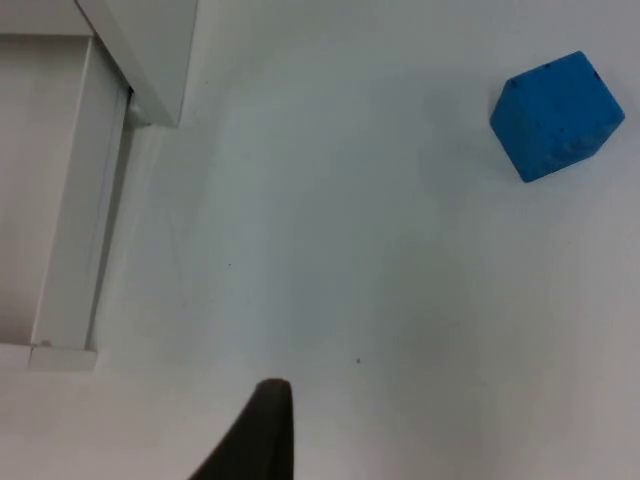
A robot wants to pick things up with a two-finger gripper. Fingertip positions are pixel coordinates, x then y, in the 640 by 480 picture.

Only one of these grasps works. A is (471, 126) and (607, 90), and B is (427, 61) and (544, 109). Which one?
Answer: A

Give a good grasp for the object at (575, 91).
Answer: [[494, 88], [610, 163]]

